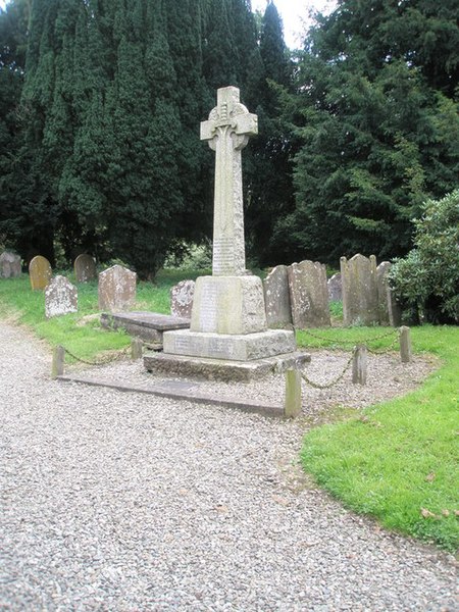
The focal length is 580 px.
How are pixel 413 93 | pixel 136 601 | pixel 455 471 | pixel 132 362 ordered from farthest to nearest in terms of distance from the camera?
1. pixel 413 93
2. pixel 132 362
3. pixel 455 471
4. pixel 136 601

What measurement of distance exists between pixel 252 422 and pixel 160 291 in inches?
466

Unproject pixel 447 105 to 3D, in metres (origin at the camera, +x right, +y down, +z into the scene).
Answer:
(5.47, -5.03, 14.64)

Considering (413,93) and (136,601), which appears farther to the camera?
(413,93)

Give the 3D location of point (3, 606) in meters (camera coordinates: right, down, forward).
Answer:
(-1.06, 1.41, 2.74)

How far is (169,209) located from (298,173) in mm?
4351

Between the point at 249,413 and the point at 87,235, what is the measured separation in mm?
21816

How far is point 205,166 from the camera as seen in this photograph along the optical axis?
19969mm

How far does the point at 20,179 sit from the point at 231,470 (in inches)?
905

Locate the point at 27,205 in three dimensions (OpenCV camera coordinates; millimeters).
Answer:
(-8575, -4255, 24688)

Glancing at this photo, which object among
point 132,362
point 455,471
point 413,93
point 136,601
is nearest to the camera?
point 136,601

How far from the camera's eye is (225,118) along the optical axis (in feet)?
27.7

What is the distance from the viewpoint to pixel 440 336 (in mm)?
10086

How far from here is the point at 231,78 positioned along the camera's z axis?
20.6m

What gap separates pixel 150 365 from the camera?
8.19m

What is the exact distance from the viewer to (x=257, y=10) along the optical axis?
28.9m

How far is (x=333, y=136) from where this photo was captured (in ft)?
56.7

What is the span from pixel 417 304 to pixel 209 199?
10923 mm

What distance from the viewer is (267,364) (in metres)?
7.54

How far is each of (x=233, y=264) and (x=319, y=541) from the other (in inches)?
204

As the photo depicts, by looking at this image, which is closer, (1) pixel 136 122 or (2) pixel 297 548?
(2) pixel 297 548

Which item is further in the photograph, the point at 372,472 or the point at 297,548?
the point at 372,472

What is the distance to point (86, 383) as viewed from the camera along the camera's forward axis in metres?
7.62
